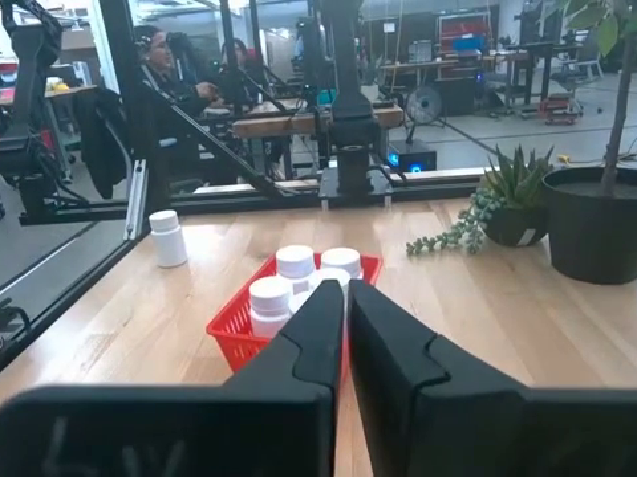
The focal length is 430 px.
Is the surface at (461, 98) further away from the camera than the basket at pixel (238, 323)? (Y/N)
Y
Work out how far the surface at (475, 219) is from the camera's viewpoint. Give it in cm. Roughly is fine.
55 centimeters
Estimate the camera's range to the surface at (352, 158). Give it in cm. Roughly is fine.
74 centimeters
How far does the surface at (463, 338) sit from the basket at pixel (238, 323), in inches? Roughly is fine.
8 inches
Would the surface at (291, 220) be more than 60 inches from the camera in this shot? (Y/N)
N
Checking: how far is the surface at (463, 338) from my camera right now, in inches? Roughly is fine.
15 inches
